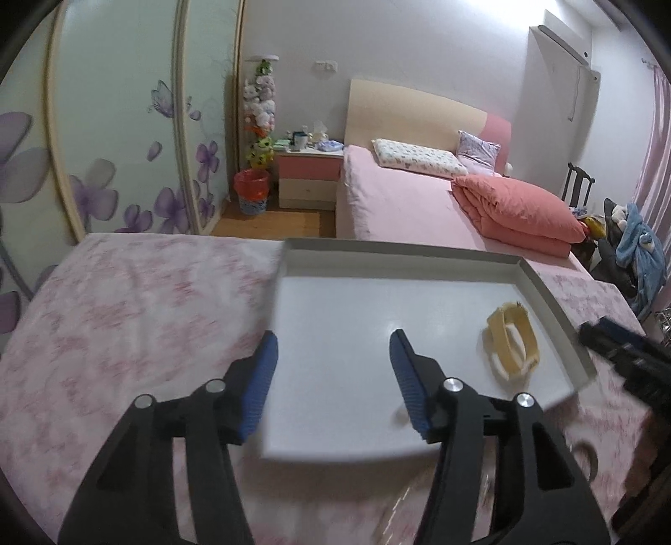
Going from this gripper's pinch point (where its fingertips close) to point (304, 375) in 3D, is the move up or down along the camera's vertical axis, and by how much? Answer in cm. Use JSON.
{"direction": "down", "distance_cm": 4.2}

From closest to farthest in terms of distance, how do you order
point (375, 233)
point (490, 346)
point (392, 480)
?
point (392, 480), point (490, 346), point (375, 233)

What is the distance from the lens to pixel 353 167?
1.46 m

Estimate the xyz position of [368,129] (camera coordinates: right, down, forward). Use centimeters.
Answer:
(25.7, -109.7, 173.3)

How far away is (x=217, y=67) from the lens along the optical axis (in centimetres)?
113.3

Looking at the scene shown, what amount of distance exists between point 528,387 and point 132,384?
0.35 metres

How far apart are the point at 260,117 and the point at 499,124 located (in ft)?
6.42

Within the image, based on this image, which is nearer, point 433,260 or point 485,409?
point 485,409

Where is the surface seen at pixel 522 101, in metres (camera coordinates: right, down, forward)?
(1.706, -1.569, 1.466)

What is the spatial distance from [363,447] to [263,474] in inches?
2.70

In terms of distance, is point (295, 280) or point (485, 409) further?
point (295, 280)

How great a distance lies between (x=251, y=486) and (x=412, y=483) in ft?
0.34

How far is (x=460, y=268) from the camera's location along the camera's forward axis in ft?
0.94

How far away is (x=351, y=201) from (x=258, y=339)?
3.546ft

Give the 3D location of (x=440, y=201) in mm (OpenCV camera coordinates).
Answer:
(561, -386, 1255)

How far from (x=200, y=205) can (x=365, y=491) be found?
1.63m

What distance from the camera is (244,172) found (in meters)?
1.70

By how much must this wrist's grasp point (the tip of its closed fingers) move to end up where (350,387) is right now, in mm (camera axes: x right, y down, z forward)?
(12, 50, 49)

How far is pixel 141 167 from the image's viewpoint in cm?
78.9

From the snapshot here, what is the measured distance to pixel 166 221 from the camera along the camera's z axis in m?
1.07

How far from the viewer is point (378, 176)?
139.7cm

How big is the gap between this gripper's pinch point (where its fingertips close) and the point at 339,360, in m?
0.07

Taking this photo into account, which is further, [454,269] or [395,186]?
[395,186]

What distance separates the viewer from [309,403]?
16.6 cm

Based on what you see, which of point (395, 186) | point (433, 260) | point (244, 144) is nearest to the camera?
point (433, 260)

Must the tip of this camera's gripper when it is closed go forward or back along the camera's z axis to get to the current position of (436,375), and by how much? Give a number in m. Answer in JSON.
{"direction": "back", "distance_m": 0.050}

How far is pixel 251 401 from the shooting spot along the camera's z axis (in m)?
0.07
